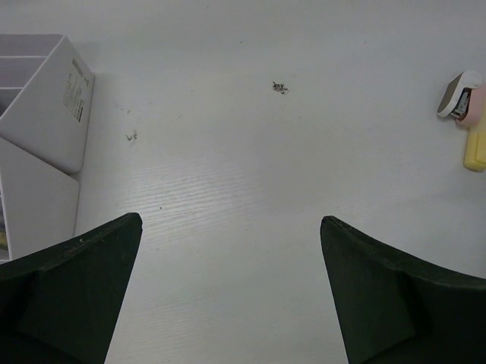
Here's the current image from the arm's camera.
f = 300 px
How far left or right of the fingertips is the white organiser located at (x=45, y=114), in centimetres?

It's 18.4 centimetres to the left.

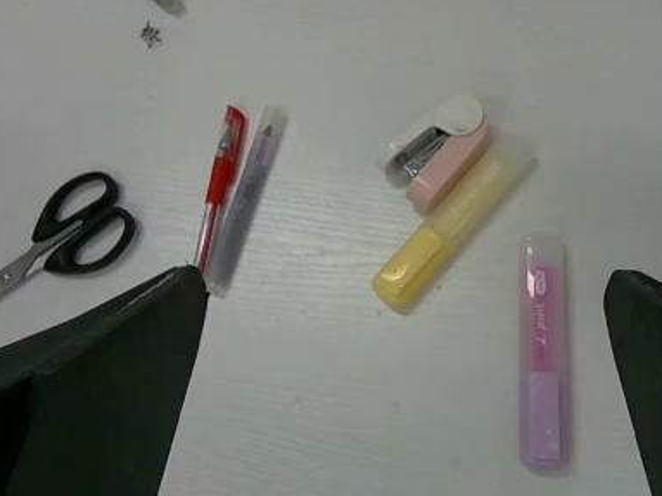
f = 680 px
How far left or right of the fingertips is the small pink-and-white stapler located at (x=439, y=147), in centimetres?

It's 2.1 centimetres to the right.

